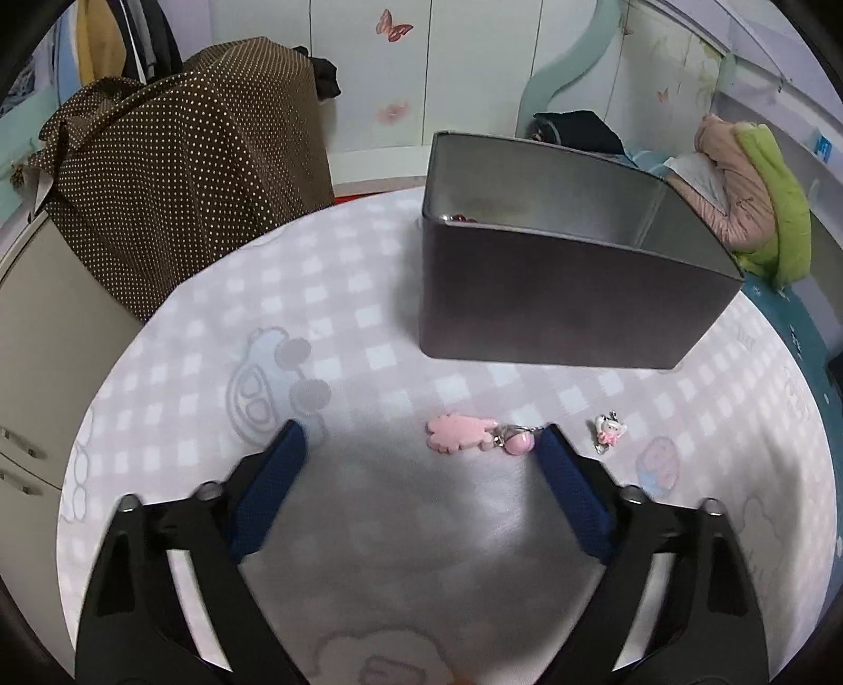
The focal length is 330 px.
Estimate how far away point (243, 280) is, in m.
0.168
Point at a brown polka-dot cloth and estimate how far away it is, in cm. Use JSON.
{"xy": [174, 172], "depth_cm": 33.3}
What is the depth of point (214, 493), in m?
0.064
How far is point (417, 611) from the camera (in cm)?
7.9
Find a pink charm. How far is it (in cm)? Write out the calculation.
Pixel: (454, 431)
Edge pixels: (431, 433), (491, 433)
Span in the image = 491 - 431 = 60 px
Real span ≈ 2.3 cm
Depth = focal length × real span / span in the image = 330 × 2.3 / 60 = 12.6 cm
